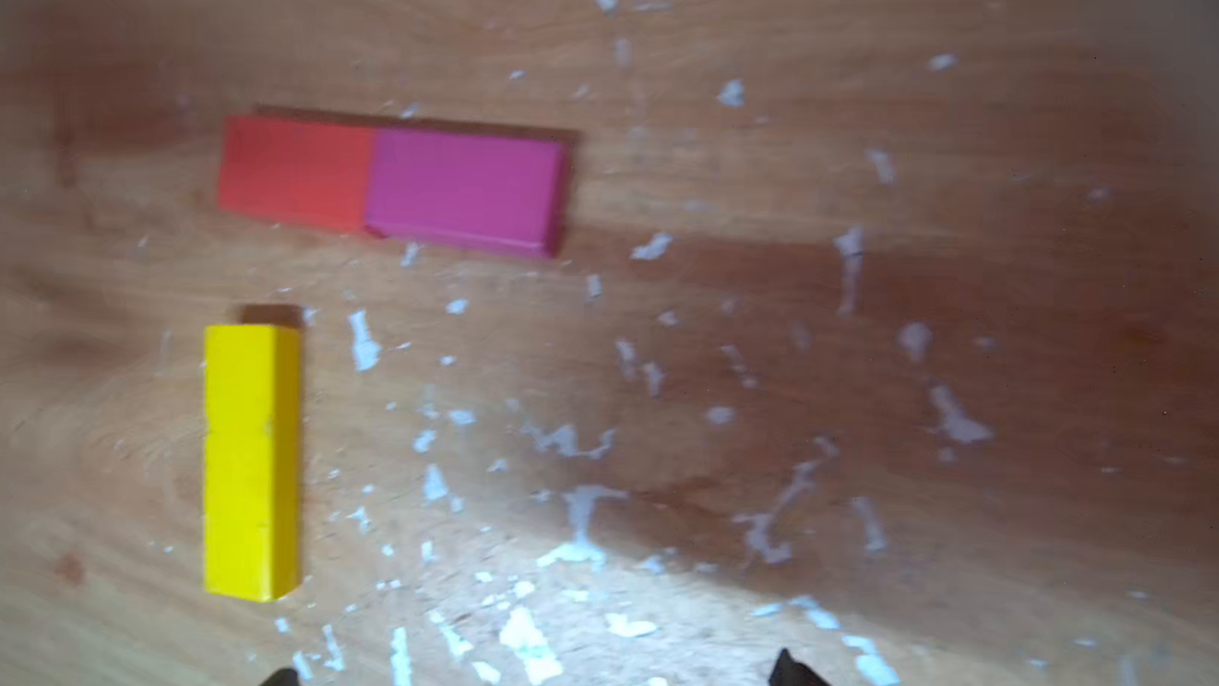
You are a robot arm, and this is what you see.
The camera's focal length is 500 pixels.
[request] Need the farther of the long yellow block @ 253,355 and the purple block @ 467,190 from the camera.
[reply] The long yellow block
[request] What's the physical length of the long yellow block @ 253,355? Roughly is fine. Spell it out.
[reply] Nine centimetres
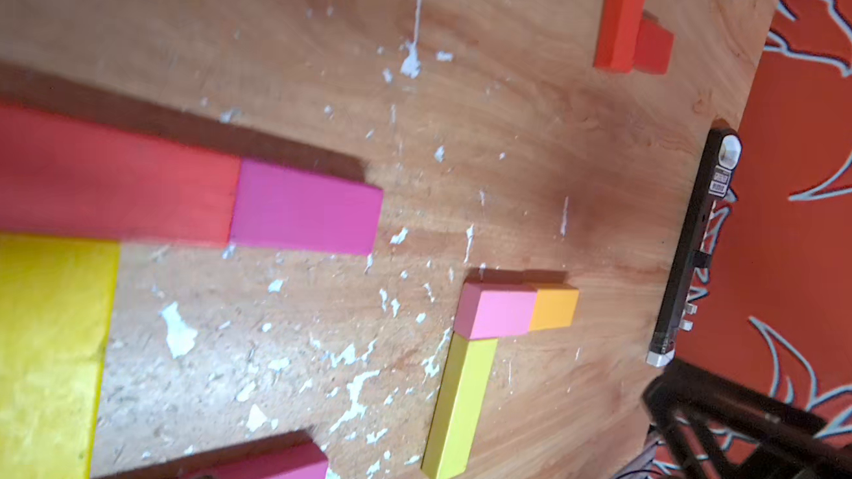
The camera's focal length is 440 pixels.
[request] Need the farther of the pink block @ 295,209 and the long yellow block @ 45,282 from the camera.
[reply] The pink block
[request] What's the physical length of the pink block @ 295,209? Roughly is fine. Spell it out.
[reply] Six centimetres
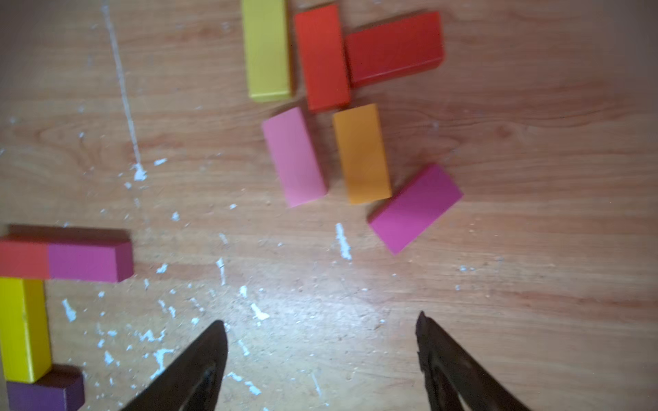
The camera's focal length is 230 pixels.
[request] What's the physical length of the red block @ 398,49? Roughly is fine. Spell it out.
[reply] Six centimetres
